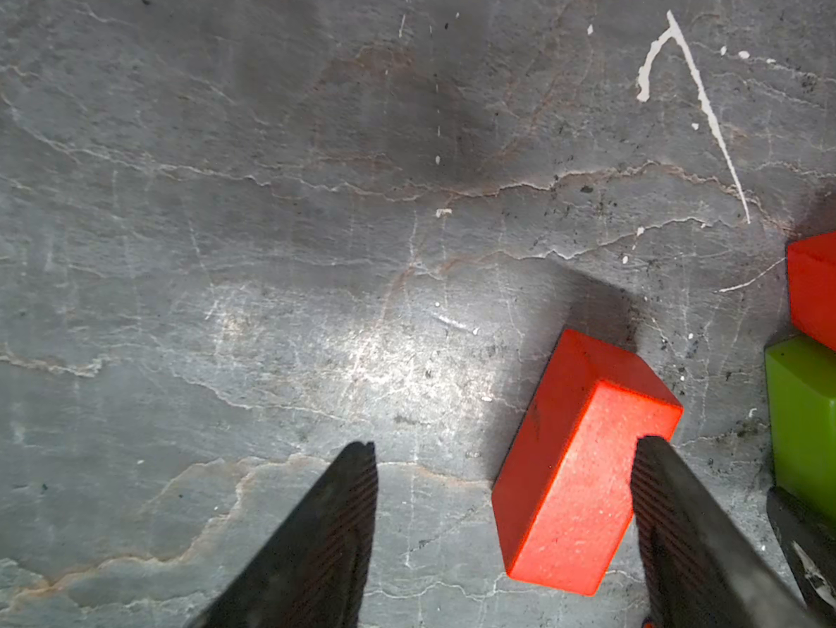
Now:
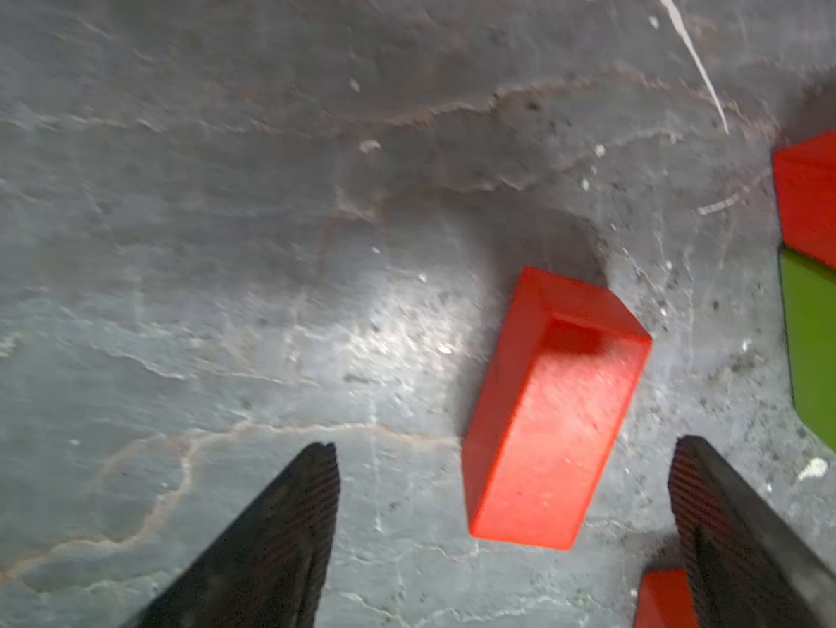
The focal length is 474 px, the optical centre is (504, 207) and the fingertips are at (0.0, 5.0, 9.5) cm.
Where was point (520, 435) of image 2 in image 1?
[561, 486]
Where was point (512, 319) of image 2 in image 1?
[551, 375]
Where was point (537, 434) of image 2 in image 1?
[577, 485]
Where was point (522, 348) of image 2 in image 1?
[565, 404]
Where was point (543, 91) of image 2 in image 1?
[596, 176]
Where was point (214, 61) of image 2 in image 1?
[320, 129]
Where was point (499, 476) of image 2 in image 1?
[539, 522]
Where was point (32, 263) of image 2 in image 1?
[131, 293]
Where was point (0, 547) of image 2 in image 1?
[52, 559]
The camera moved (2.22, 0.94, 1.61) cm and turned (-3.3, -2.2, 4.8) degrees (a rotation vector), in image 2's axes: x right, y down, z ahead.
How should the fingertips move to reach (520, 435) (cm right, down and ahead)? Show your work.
Same point in image 1: (561, 486)
Lens distortion: small
Corrected for the turn = (561, 486) rotated by (3.3, 2.2, -4.8) degrees = (599, 446)
Disparity in x = 599 - 520 = 79 px
Pixels from centre = 599 - 504 = 95 px
Depth = (focal length * move right - pixels from centre * move ahead) / disparity = (474 * 2.22 - 95 * 1.61) / 79 = (1052.28 - 152.95) / 79 = 899.33 / 79 = 11.4 cm
Right of the camera ≈ 0.4 cm
Down from the camera ≈ 5.2 cm
Offset = (right, down, depth) - fingertips = (0.4, 5.2, 11.4) - (0.0, 5.0, 9.5) = (0.4, 0.2, 1.9) cm
Between the fingers? no
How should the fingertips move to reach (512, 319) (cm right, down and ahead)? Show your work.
Same point in image 1: (551, 375)
Lens distortion: small
Corrected for the turn = (551, 375) rotated by (3.3, 2.2, -4.8) degrees = (581, 340)
Disparity in x = 581 - 512 = 69 px
Pixels from centre = 581 - 504 = 77 px
Depth = (focal length * move right - pixels from centre * move ahead) / disparity = (474 * 2.22 - 77 * 1.61) / 69 = (1052.28 - 123.97) / 69 = 928.31 / 69 = 13.5 cm
Right of the camera ≈ 0.2 cm
Down from the camera ≈ 3.0 cm
Offset = (right, down, depth) - fingertips = (0.2, 3.0, 13.5) - (0.0, 5.0, 9.5) = (0.2, -2.0, 4.0) cm
Between the fingers? no
